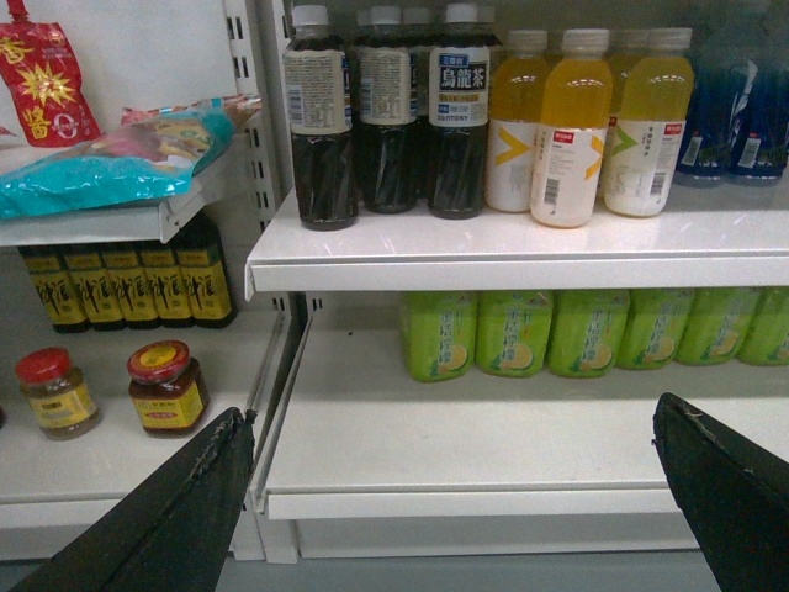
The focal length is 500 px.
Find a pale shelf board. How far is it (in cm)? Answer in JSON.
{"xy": [376, 443], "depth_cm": 63.2}
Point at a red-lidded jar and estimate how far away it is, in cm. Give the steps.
Pixel: (168, 394)
Edge pixels: (152, 343), (182, 433)
Size in pixels = sqrt((182 - 152)^2 + (433 - 343)^2) = 95 px
Actual size ≈ 12.0 cm
Distance = focal length * actual size / size in pixels = 500 * 12.0 / 95 = 63.2 cm
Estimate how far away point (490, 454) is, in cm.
60.9
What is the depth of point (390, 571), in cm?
68.2
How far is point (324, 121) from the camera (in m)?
0.484
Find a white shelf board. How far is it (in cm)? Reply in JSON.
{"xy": [441, 255], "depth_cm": 48.0}
